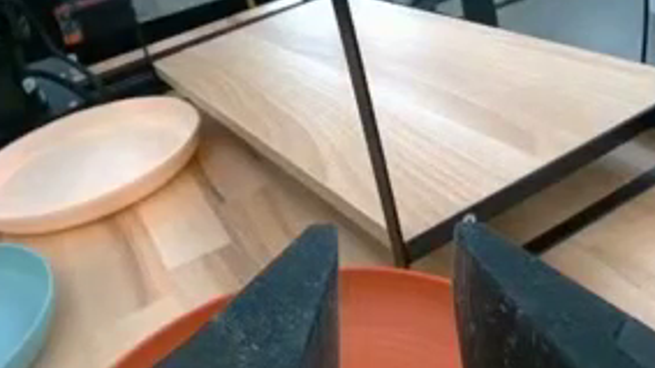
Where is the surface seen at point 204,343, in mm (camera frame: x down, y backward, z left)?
(15, -72, 12)

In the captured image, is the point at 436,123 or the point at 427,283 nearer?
the point at 427,283

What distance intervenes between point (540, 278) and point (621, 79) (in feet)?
1.21

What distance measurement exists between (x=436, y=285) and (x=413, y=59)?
0.559ft

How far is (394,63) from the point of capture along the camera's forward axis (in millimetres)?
452

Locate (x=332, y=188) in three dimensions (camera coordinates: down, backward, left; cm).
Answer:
(0.2, -39.5, -0.3)

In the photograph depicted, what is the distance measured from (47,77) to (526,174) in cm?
51.4

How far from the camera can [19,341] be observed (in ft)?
1.38

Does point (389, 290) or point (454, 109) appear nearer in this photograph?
point (389, 290)

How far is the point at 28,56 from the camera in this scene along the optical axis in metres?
0.74

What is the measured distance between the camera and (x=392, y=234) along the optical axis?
35.9 cm

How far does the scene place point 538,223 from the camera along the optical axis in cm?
39.9

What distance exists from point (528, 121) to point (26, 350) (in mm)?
288

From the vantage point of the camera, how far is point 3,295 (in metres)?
0.47

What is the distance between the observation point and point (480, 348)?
0.09m

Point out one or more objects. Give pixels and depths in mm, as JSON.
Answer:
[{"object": "shelf", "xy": [454, 107], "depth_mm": 418}]

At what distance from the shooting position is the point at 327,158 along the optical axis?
0.42 meters

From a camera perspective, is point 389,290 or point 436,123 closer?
point 389,290
